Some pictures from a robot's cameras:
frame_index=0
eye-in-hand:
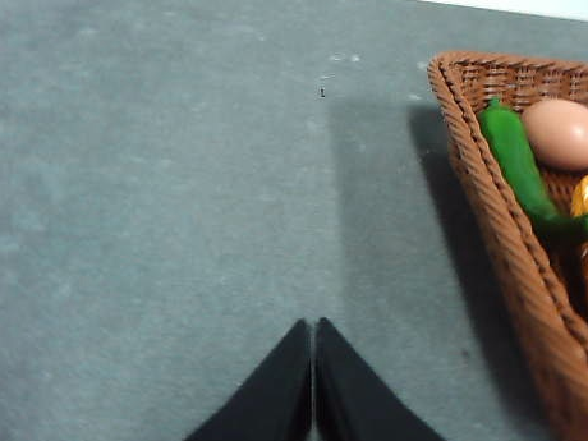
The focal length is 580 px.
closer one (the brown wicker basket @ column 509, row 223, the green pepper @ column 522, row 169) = brown wicker basket
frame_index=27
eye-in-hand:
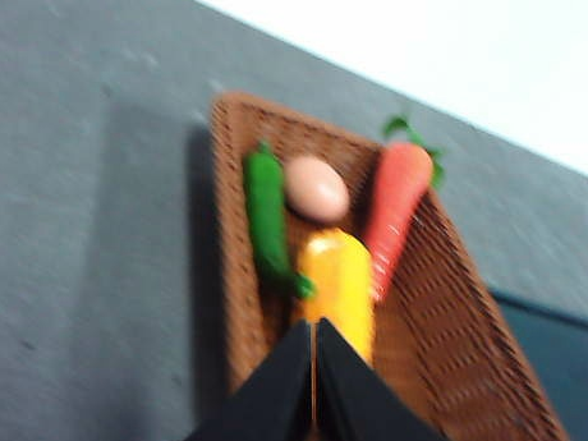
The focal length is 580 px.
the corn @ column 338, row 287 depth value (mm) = 331
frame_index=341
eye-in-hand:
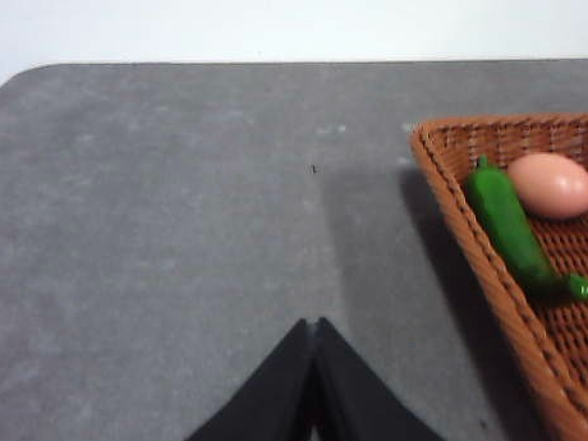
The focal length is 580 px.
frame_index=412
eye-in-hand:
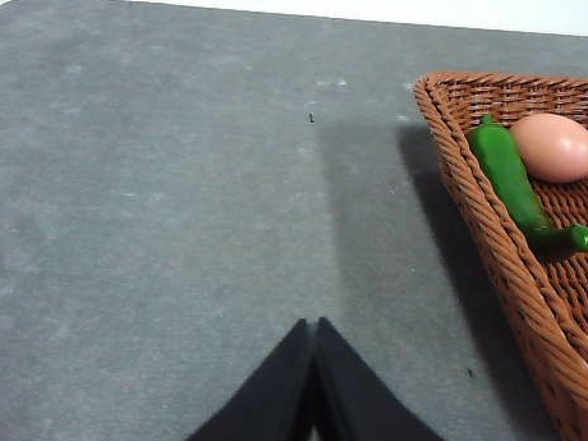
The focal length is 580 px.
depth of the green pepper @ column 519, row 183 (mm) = 336
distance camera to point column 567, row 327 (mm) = 207
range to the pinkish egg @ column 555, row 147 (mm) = 365
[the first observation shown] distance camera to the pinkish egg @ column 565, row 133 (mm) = 362
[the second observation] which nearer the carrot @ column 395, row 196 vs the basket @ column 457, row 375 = basket
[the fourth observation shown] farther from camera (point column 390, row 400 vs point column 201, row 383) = point column 201, row 383
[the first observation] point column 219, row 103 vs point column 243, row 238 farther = point column 219, row 103
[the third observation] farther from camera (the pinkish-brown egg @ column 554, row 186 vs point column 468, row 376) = pinkish-brown egg @ column 554, row 186
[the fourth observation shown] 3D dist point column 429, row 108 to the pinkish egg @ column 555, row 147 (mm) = 87
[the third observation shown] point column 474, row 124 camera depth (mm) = 414
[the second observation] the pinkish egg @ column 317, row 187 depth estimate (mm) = 425
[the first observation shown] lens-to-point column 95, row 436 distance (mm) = 223
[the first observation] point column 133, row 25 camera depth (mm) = 538
